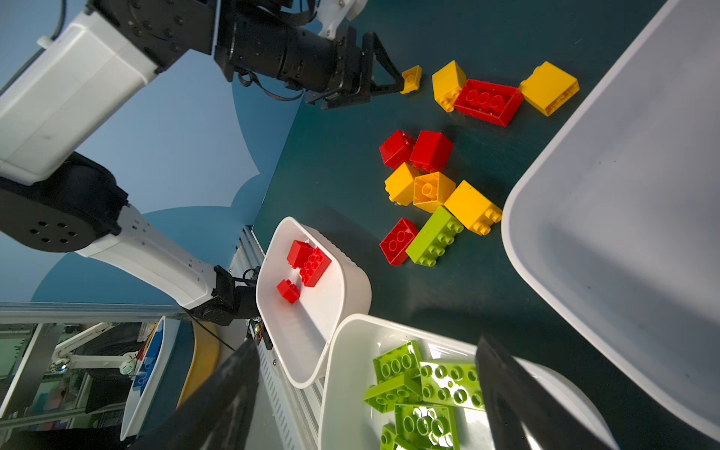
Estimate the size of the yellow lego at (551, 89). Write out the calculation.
True size ≈ 4.1 cm
Opposite edges: (533, 71), (564, 102)
Size in pixels = sqrt((564 - 533)^2 + (102 - 71)^2) = 44 px
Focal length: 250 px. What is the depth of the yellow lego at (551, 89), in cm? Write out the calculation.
Distance = focal length * true size / size in pixels = 250 * 4.1 / 44 = 23.3 cm
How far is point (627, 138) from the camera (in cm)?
19.5
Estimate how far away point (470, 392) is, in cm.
21.8
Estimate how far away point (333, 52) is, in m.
0.280
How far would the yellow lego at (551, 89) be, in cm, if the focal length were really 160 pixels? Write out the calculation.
Distance = focal length * true size / size in pixels = 160 * 4.1 / 44 = 14.9 cm
